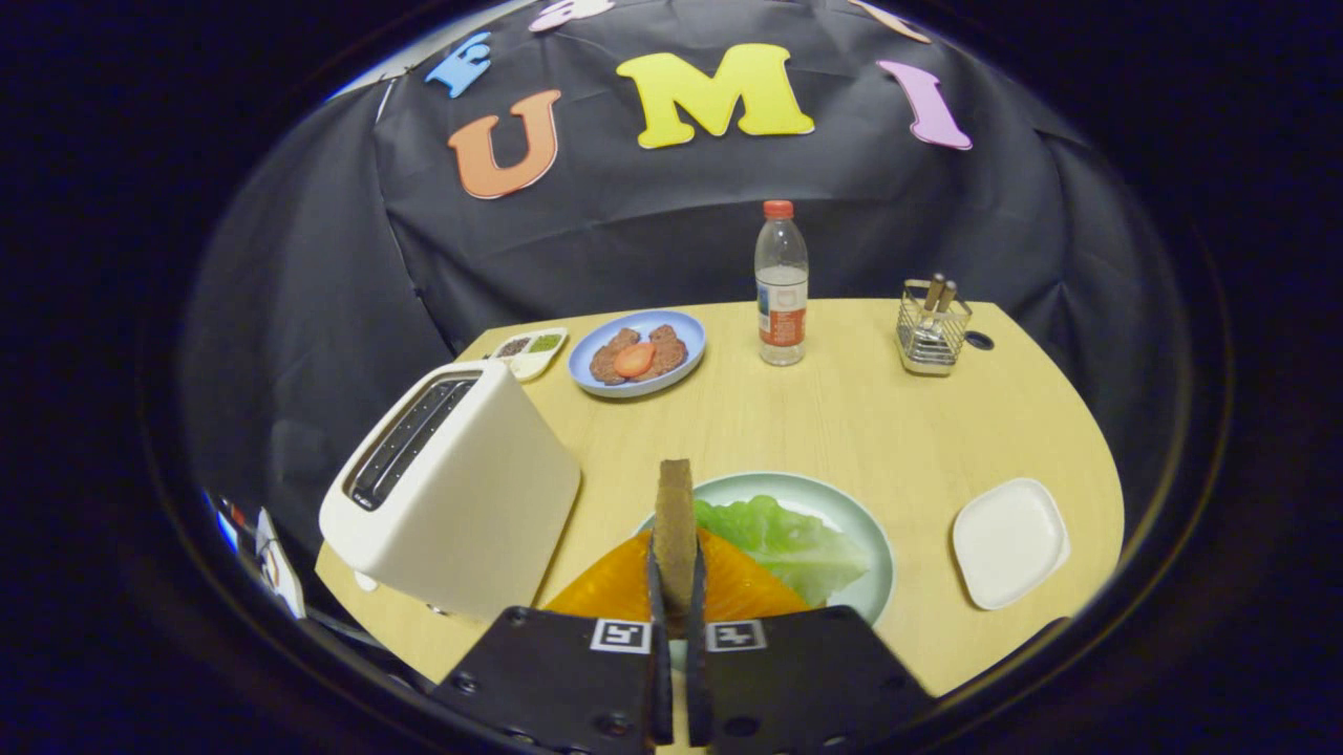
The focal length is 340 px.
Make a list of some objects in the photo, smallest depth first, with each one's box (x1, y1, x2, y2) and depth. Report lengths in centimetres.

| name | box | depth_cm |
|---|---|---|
| light green plate | [695, 472, 895, 625] | 16.6 |
| white toaster | [319, 361, 580, 621] | 17.0 |
| green lettuce leaf | [695, 495, 869, 607] | 19.6 |
| clear plastic bottle | [754, 200, 808, 366] | 34.3 |
| metal wire basket | [897, 279, 973, 375] | 35.2 |
| tomato slice | [614, 342, 656, 378] | 46.8 |
| brown meat patty | [630, 338, 688, 382] | 47.8 |
| brown meat patty | [590, 328, 640, 385] | 48.4 |
| blue plate | [568, 310, 706, 398] | 52.7 |

